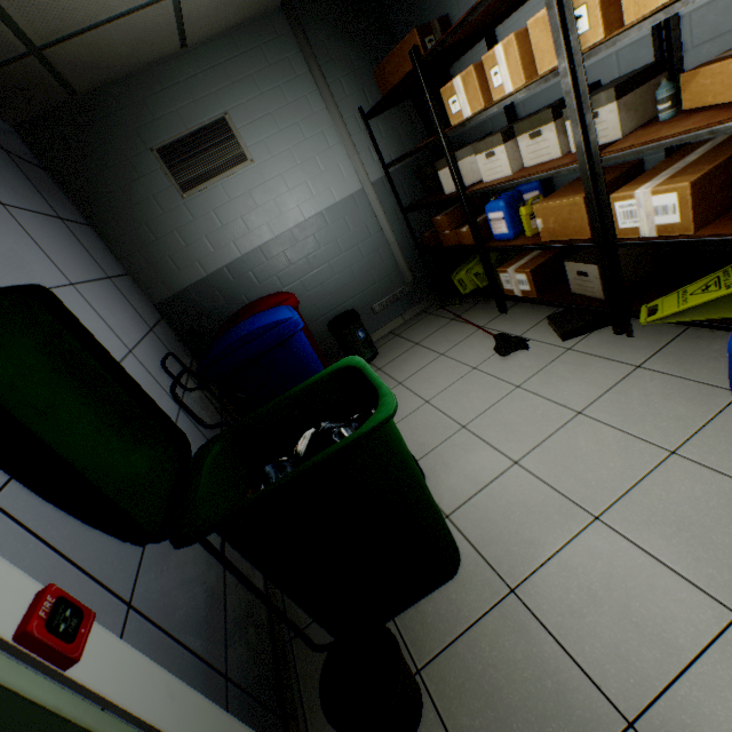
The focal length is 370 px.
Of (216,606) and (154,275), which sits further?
(154,275)

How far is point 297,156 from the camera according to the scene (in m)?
3.77

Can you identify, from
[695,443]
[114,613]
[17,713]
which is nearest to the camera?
[17,713]

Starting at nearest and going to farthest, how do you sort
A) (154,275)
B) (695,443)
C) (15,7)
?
(695,443), (15,7), (154,275)

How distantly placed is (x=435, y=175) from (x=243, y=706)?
4313mm

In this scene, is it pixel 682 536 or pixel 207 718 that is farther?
pixel 682 536

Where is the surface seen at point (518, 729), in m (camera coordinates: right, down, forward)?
(0.50, 1.20, 1.21)

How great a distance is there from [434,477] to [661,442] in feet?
3.87

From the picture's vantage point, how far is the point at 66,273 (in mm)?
2182

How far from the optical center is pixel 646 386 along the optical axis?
211 cm

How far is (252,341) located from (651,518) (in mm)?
2376

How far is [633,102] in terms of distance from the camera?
2.05 metres

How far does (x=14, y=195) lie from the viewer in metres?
2.18

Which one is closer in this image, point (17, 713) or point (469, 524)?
point (17, 713)

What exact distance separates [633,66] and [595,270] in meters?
1.22

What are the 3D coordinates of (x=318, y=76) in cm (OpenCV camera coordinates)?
(-47, -285, 360)

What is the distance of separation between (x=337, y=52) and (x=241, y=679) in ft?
16.0

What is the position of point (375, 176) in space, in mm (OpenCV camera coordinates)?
(109, -2117, 4094)

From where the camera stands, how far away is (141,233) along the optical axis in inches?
136

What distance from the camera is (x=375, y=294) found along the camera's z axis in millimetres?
4457

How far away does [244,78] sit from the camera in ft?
11.3

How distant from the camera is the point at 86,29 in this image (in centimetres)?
245

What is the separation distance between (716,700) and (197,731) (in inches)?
59.0
